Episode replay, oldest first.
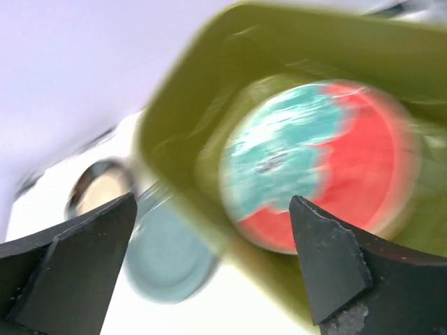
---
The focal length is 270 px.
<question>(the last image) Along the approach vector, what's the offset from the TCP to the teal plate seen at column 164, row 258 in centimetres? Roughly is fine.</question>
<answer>About 10 centimetres.</answer>
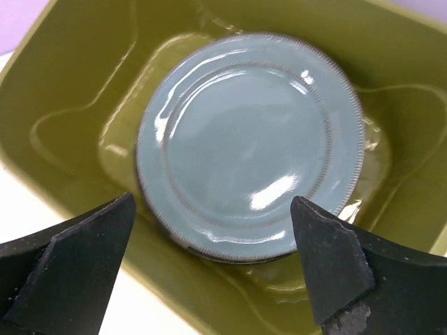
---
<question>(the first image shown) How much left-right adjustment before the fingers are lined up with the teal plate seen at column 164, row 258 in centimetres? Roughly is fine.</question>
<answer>10 centimetres to the left.</answer>
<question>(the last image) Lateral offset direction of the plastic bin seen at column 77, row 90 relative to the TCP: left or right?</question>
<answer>Left.</answer>
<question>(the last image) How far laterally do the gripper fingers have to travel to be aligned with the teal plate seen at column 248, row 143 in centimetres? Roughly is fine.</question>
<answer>3 centimetres to the right.</answer>
